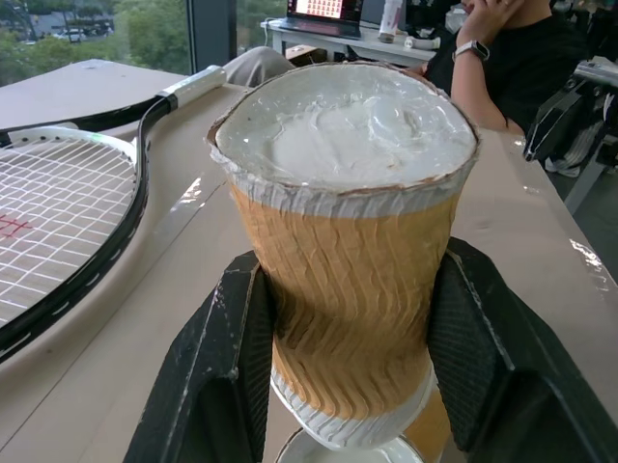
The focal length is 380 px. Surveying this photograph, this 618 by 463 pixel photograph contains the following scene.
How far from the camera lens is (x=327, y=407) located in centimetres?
9.5

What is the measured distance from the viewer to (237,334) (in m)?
0.07

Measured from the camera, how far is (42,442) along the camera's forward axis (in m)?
0.18

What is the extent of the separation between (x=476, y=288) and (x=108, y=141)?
402 millimetres

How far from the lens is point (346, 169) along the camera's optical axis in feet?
0.23

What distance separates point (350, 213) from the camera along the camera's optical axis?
65 mm

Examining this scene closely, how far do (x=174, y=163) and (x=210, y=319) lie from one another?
0.37m

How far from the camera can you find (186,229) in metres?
0.32

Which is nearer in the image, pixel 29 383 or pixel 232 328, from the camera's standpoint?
pixel 232 328

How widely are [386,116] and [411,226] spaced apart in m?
0.03

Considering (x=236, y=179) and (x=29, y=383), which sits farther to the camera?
(x=29, y=383)

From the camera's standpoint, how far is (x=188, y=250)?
11.85 inches

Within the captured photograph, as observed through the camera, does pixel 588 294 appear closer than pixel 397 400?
No

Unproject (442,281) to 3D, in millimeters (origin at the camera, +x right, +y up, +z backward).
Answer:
(28, -10, -79)

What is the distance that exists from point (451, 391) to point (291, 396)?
1.76 inches

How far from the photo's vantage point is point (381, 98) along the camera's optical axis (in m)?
0.09

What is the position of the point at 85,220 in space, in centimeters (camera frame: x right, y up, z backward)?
(-17.3, 1.0, -29.4)
